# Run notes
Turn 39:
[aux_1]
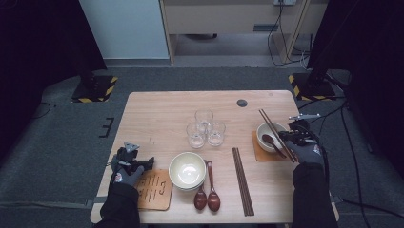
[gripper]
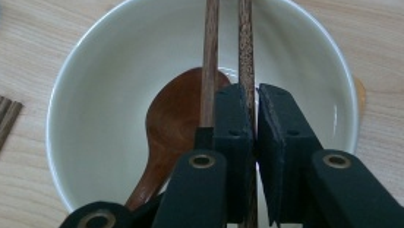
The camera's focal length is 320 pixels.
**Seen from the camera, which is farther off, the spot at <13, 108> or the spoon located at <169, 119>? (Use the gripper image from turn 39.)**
the spot at <13, 108>

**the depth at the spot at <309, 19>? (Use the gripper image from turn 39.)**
12.8 cm

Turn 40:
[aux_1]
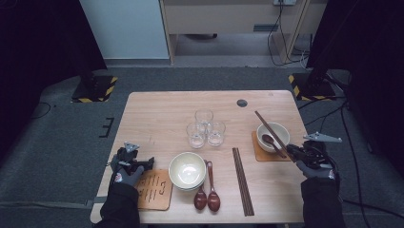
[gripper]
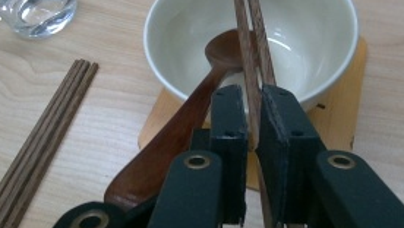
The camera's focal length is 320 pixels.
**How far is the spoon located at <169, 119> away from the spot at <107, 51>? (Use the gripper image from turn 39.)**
4.3 cm

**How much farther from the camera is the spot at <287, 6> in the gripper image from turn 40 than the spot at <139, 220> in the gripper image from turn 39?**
15.0 cm

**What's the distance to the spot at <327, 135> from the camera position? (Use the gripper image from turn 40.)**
20.5 cm

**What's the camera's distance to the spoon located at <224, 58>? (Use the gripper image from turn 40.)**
19.5 cm

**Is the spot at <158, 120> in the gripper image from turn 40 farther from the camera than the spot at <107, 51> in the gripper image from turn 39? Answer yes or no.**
yes

